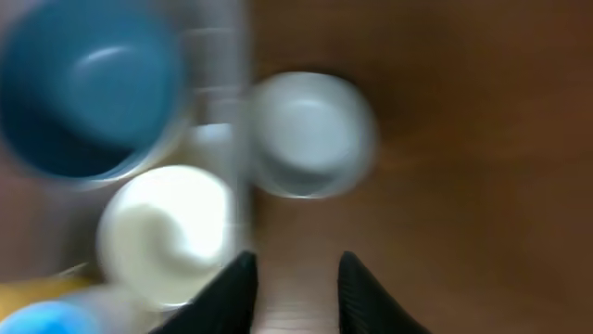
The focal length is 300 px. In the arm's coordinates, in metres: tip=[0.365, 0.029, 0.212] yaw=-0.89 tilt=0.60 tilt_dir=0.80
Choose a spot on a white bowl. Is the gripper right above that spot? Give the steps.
White bowl: pixel (313, 128)
Where the gripper would land: (311, 235)
Offset right in the image ≈ 0.003 m
Offset up in the image ≈ 0.113 m
Image right, in the arm's axes = (cos(yaw), sin(yaw)) = (cos(-0.89), sin(-0.89)) = (0.629, -0.777)
Image up, in the arm's axes = (-sin(yaw), cos(yaw)) = (0.777, 0.629)
Move = offset right * image right + offset up * image up = 0.003 * (0.629, -0.777) + 0.113 * (0.777, 0.629) = (0.090, 0.069) m
Target = tip + move = (0.365, 0.029) + (0.090, 0.069) = (0.455, 0.098) m
Length of the move = sqrt(0.090^2 + 0.069^2) = 0.113 m
Lined up (within 0.02 m)? 0.113 >= 0.02, so no
